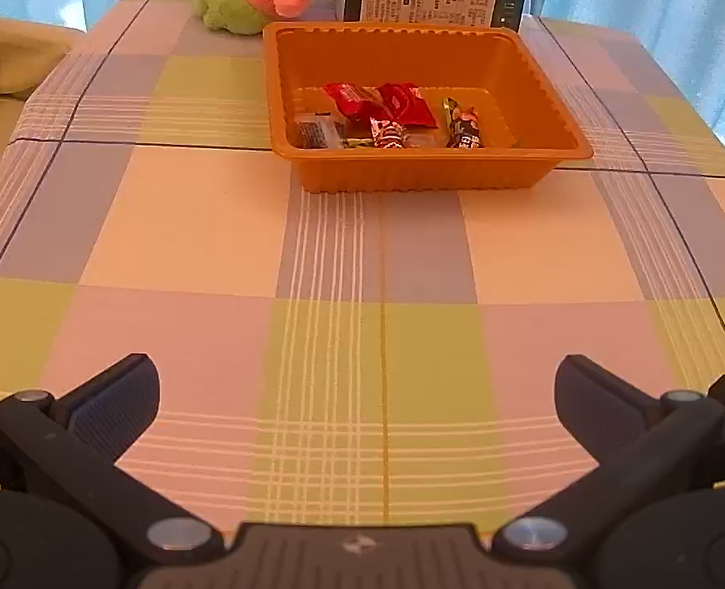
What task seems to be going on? Picking up wrapped snacks
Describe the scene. An open gripper is over a table covered with a pastel checked cloth. An orange tray holding a few small wrapped items sits toward the far side. Behind it are part of a green and pink object, a dark-edged item with printed text, and light blue curtains.
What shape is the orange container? It is a rectangular open tray with slanted sides and rounded corners.
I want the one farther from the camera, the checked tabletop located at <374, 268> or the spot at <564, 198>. spot at <564, 198>
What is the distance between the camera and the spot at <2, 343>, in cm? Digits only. 36.1
